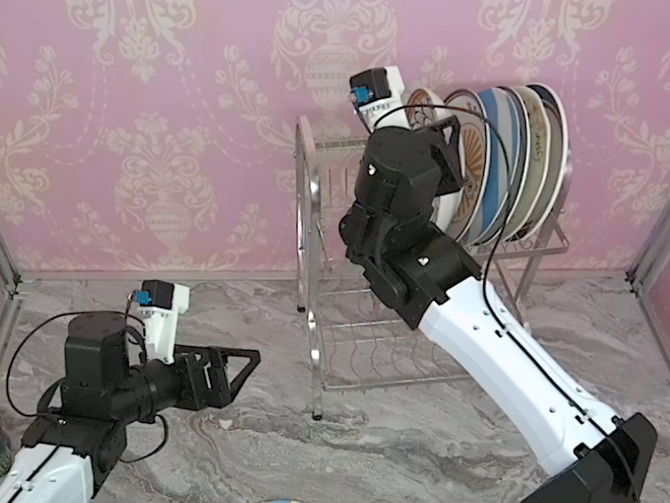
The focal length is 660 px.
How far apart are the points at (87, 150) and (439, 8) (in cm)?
57.5
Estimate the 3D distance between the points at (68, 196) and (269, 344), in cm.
42.8
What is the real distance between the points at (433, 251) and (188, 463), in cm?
54.5
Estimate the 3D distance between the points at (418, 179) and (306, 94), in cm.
49.3
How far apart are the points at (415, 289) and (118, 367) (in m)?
0.303
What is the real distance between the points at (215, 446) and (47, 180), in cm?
53.3
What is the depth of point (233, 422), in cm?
103.5
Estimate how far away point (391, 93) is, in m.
0.663
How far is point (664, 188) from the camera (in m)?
1.123
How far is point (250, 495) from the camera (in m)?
0.957
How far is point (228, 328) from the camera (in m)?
1.164
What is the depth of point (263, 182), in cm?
110.4
